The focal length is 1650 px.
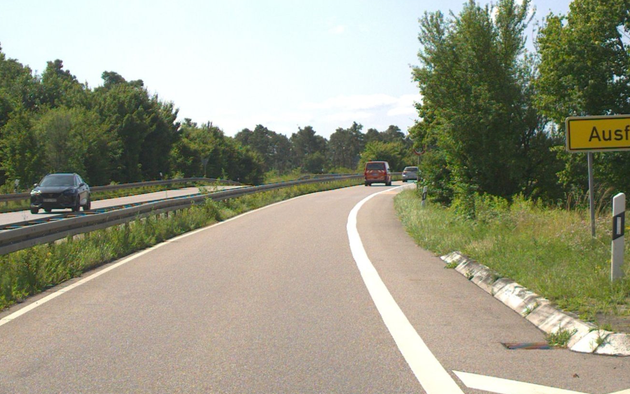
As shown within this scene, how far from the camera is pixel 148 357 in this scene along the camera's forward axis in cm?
1382

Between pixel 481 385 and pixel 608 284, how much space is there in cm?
607

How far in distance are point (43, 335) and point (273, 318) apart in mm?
2597

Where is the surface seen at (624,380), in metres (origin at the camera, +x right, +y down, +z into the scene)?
(2.26, 1.33, 12.07)

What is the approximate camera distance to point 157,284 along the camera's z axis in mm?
22124

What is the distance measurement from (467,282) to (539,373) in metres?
9.58

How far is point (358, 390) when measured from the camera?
11703 millimetres

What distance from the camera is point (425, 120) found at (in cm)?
6547

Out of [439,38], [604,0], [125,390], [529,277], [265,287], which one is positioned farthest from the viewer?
[439,38]

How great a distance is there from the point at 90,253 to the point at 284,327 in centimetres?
946

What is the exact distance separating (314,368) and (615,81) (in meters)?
22.0

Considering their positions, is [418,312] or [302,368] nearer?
[302,368]

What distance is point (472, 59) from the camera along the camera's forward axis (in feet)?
151

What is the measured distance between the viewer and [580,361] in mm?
13337

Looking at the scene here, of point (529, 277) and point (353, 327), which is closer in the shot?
point (353, 327)

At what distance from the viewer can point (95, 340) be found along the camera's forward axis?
50.4 ft

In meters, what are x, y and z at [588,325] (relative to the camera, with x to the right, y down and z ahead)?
(2.45, 1.14, 14.80)

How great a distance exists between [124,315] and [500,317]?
4.05 m

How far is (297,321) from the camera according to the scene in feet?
55.7

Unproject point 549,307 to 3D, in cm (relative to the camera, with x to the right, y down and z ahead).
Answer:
(241, 113, 1699)

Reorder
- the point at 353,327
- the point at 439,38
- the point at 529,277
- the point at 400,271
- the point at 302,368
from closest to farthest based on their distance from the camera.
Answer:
the point at 302,368 < the point at 353,327 < the point at 529,277 < the point at 400,271 < the point at 439,38

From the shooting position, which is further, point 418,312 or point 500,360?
point 418,312

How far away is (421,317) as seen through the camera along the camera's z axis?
17070 mm
